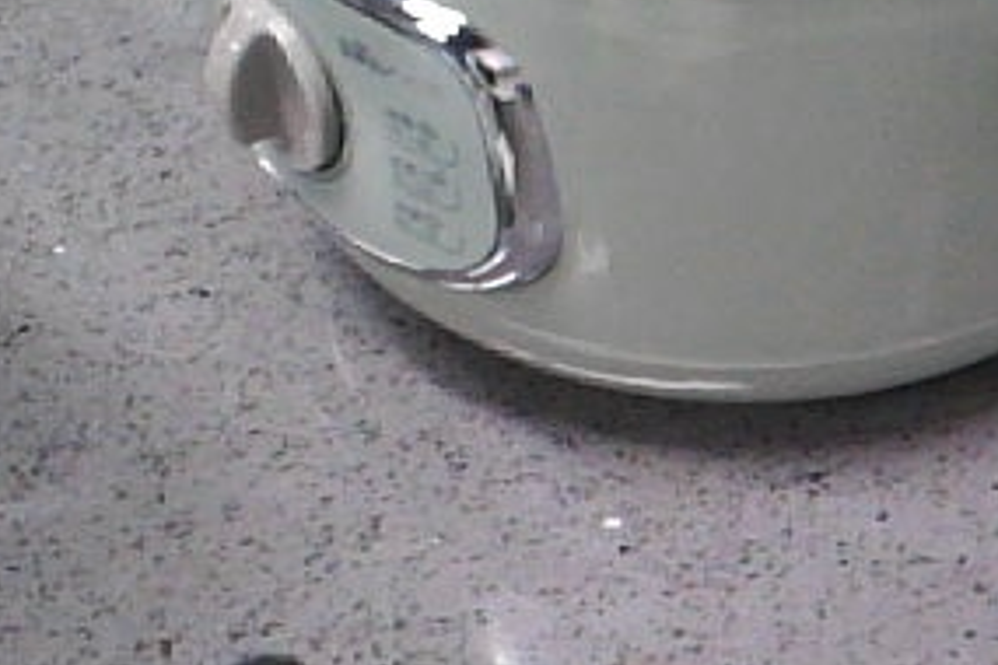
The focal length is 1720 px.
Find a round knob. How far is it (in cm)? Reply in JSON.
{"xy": [267, 75], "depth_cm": 34.4}
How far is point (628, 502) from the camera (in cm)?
38.3
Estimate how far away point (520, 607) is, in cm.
36.4
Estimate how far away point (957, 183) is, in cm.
33.5
